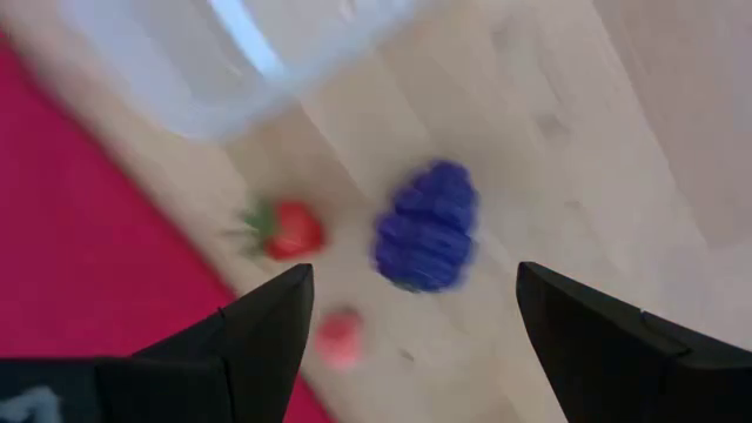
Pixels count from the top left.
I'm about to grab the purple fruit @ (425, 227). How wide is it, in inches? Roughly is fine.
Roughly 2 in.
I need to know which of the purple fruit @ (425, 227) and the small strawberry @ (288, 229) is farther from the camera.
The small strawberry, I'd say.
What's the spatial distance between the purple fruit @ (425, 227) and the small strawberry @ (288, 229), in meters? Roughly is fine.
Straight line: 0.07 m.
